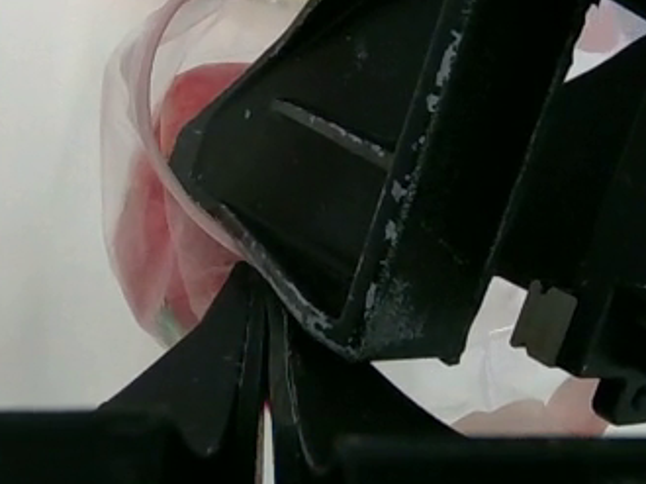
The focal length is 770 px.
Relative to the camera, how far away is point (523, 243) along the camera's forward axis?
109 millimetres

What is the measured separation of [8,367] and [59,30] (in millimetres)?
180

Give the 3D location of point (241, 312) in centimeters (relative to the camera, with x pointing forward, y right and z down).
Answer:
(11.6, -1.2, 1.1)

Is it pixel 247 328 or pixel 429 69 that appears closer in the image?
pixel 429 69

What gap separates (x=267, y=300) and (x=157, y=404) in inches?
1.67

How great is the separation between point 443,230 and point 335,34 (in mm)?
43

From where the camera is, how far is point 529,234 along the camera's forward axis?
10.9cm

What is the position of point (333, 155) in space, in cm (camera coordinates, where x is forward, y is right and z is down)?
(11.6, 0.2, -1.3)

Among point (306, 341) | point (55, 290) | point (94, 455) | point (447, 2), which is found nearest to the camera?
point (94, 455)

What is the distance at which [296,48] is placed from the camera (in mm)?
126

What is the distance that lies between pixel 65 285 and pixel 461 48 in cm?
26.0

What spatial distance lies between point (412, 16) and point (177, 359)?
0.189ft

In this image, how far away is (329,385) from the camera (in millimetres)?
91

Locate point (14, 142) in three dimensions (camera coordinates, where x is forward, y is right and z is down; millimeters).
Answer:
(328, -137, -44)

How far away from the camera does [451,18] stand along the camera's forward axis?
84mm

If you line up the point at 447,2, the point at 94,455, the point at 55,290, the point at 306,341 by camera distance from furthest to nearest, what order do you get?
the point at 55,290 > the point at 306,341 > the point at 447,2 > the point at 94,455

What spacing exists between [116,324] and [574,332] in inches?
9.98

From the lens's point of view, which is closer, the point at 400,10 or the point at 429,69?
the point at 429,69

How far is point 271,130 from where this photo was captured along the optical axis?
0.128 metres

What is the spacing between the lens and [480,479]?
34 mm

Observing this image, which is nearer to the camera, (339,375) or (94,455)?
(94,455)

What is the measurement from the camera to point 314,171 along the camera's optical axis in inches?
4.67

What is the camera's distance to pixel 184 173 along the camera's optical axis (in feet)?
0.480
